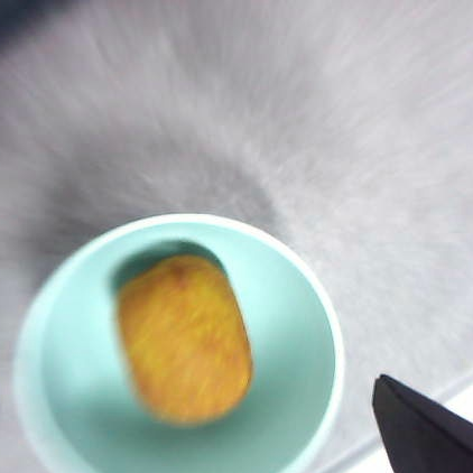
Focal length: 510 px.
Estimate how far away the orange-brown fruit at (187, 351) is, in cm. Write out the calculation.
Physical span ≈ 6.8 cm
Opposite edges: (163, 259), (206, 421)
Span in pixels = sqrt((206 - 163)^2 + (421 - 259)^2) = 168 px
Distance = focal length * physical span / span in pixels = 510 * 6.8 / 168 = 20.6 cm
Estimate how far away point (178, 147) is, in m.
0.221
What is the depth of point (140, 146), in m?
0.220
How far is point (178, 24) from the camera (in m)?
0.210
